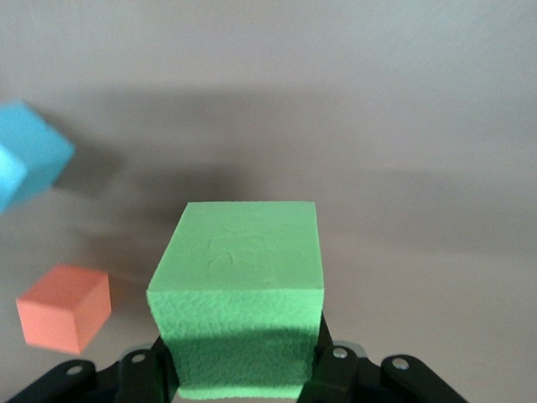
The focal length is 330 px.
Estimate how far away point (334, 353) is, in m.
0.114
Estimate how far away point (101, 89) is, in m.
0.282
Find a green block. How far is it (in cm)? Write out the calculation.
Position in the image: (236, 291)
Opposite edges: (148, 300), (322, 300)
Apparent size = 322 - 148 = 174 px
Actual size: about 5.8 cm
Depth = focal length * actual size / apparent size = 330 * 5.8 / 174 = 11.0 cm
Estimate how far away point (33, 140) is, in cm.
28.3
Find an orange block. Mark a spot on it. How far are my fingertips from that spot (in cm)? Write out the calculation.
Where the fingertips would meet: at (249, 321), depth: about 16.4 cm
Orange block: at (65, 306), depth: about 31.3 cm
Forward = object depth - fingertip depth = 31.3 - 16.4 = 14.9 cm
Right of the fingertips: about -18.8 cm
Down from the fingertips: about 4.2 cm
Total distance = sqrt(forward^2 + right^2 + down^2) = sqrt(14.9^2 + (-18.8)^2 + 4.2^2) = 24.4 cm
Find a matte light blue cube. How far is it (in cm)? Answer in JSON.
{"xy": [36, 153], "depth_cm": 27.9}
